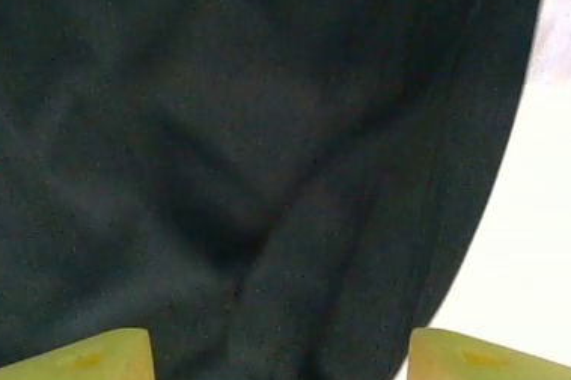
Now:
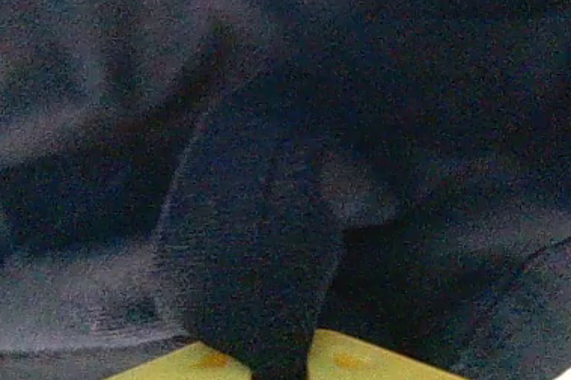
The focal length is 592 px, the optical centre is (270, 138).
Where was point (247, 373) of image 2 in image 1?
on the gripper
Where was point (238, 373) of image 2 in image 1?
on the gripper
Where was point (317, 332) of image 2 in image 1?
on the gripper
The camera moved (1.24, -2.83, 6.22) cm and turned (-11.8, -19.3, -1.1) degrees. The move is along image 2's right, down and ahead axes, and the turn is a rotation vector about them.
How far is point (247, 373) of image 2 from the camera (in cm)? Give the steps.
Match in image 1: it moves with the camera, so can't triangulate
Estimated depth ≈ 7.8 cm
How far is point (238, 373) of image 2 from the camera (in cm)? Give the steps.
Match in image 1: it moves with the camera, so can't triangulate
Estimated depth ≈ 7.5 cm
